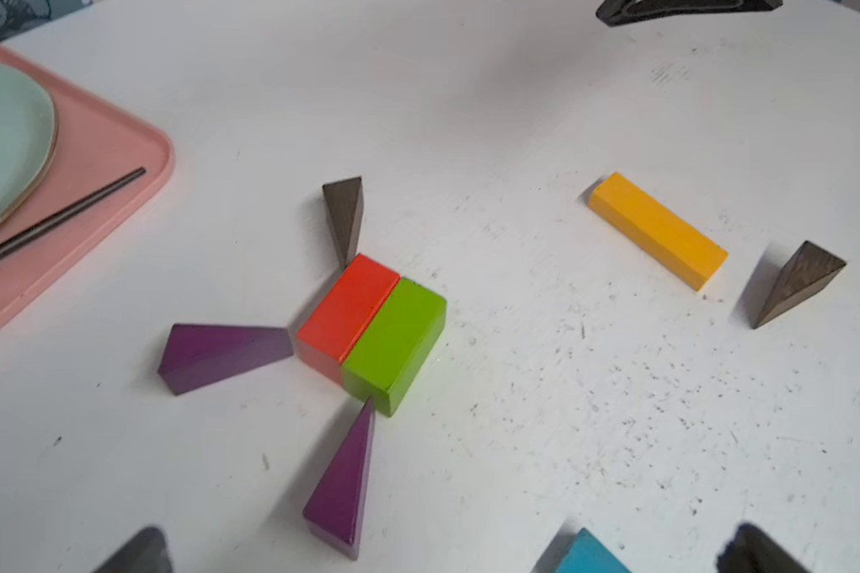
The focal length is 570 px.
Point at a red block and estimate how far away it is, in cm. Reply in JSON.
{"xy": [349, 307], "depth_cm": 30.8}
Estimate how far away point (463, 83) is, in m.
0.48
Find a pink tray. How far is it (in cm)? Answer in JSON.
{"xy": [103, 141], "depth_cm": 40.3}
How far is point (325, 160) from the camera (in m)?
0.41
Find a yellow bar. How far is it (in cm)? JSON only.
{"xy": [619, 201], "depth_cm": 38.6}
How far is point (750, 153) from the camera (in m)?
0.45
